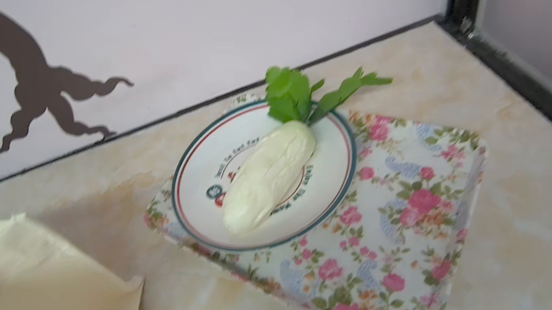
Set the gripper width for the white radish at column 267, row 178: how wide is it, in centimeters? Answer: 5.0 centimeters.
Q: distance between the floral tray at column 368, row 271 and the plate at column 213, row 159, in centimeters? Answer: 21.1 centimeters.
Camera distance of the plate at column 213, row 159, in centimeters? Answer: 40.7 centimeters.
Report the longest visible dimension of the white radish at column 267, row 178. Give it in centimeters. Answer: 12.6 centimeters.
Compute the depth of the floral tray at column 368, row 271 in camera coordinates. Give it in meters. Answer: 0.285 meters.
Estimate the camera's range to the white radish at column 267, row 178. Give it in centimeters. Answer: 31.5 centimeters.
